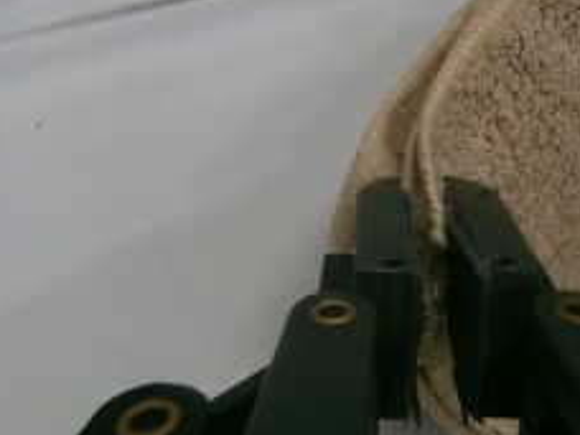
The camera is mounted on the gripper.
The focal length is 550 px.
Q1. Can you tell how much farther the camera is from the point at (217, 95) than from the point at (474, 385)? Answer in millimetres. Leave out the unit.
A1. 97

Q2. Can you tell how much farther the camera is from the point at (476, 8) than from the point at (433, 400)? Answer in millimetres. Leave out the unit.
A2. 23

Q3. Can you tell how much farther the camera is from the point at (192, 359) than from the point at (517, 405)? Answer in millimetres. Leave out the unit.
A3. 59

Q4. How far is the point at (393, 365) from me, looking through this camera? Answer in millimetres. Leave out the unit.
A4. 79

